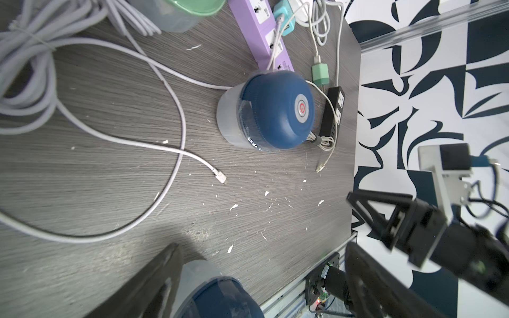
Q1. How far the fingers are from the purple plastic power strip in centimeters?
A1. It's 28.2 cm.

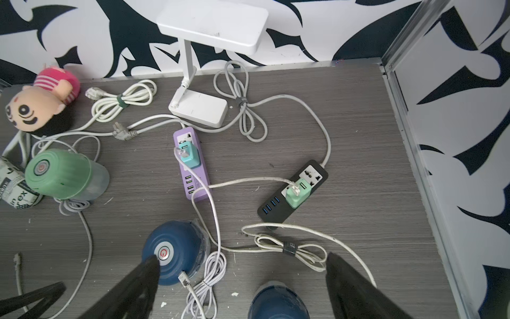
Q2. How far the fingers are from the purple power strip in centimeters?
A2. It's 36.4 cm.

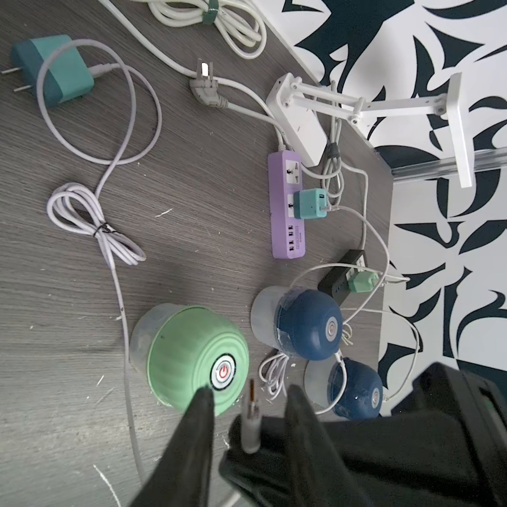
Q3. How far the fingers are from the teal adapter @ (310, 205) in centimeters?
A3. It's 35.6 cm.

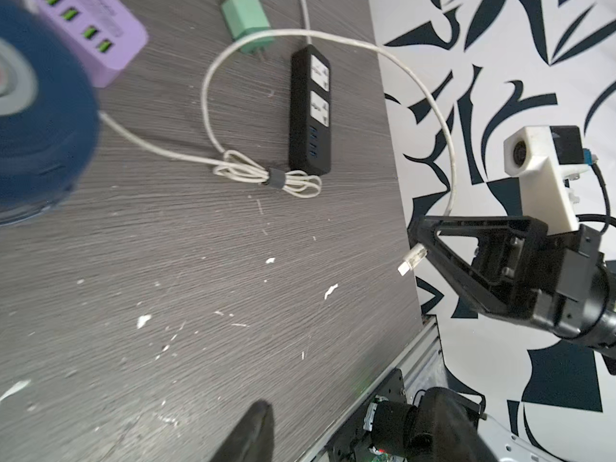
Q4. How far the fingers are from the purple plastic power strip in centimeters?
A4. It's 28.2 cm.

